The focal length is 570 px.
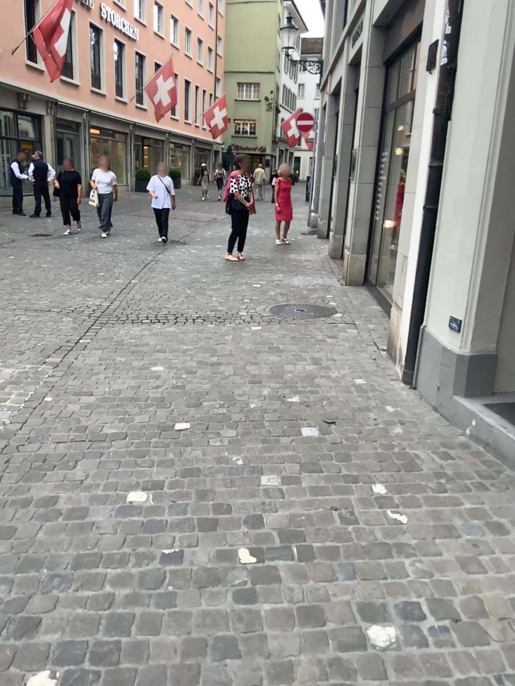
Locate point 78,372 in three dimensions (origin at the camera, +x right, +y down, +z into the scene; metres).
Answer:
(-1.26, 0.26, 4.03)

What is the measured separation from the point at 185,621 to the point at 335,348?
3.12m

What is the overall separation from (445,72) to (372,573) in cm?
287

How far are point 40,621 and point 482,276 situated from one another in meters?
2.54

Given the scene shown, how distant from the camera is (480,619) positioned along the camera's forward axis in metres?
1.82

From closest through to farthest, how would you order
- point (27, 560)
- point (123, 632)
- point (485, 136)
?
point (123, 632) → point (27, 560) → point (485, 136)

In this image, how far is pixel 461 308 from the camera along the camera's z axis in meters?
3.19

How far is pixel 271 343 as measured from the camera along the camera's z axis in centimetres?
481

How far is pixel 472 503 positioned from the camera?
2455 mm

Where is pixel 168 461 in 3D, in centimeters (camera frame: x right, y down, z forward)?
(-43, 62, 282)

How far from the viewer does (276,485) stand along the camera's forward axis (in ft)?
8.54

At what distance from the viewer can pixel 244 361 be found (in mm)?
4352

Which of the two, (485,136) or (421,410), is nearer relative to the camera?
(485,136)

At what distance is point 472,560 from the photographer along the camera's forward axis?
210 centimetres

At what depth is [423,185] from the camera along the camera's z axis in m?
3.63

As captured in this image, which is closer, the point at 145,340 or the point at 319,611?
the point at 319,611

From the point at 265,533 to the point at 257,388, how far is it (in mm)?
1636

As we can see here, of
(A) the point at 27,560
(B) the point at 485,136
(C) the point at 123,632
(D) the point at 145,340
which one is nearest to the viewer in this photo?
(C) the point at 123,632

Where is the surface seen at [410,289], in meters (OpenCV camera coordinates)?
(1.05, -0.31, 3.88)

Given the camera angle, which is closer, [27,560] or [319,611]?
[319,611]

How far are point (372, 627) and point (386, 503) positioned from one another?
0.72m

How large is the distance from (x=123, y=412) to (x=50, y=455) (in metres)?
0.60

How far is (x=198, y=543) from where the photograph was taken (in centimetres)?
218
